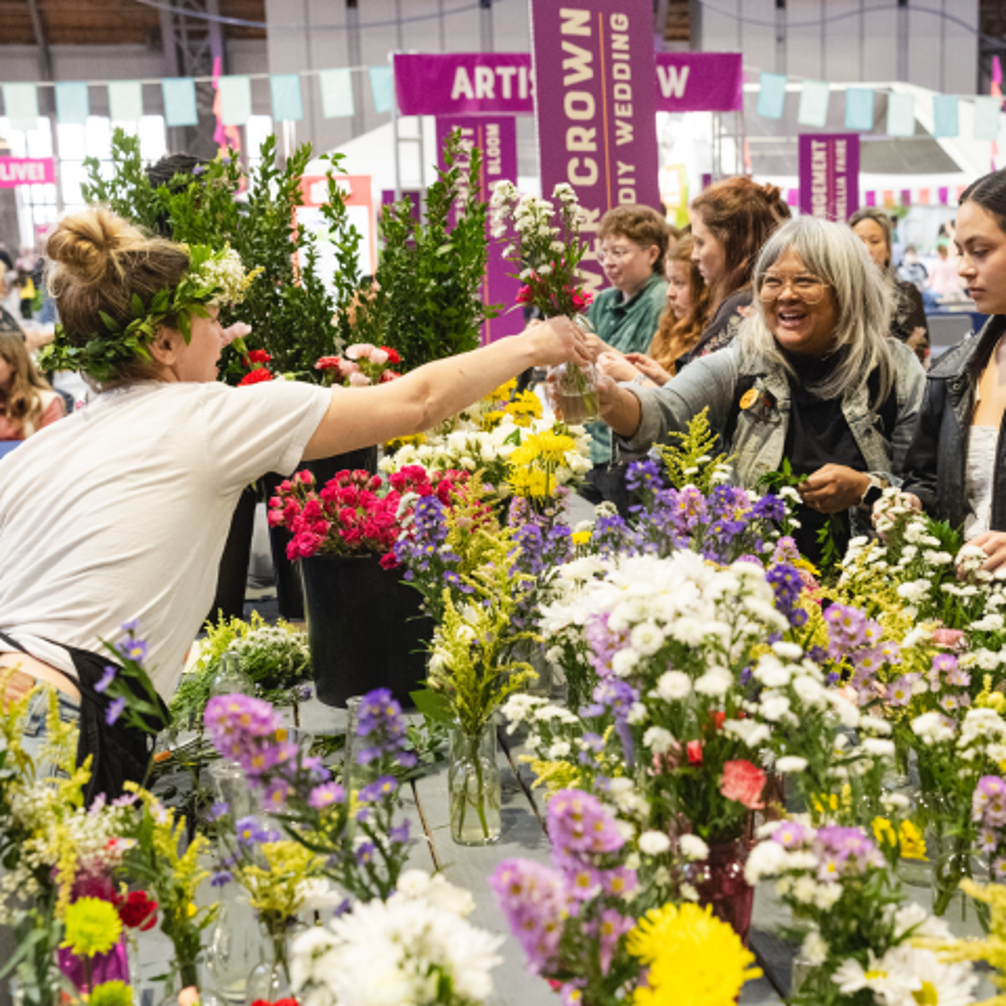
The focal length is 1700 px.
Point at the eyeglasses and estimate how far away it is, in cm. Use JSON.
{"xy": [797, 286], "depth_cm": 287.0}
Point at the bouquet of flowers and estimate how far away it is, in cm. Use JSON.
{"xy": [550, 273], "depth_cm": 275.2}
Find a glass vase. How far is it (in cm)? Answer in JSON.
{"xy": [474, 786], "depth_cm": 211.9}
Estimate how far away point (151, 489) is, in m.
2.290
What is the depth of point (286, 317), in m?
3.398
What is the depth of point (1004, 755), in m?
1.817
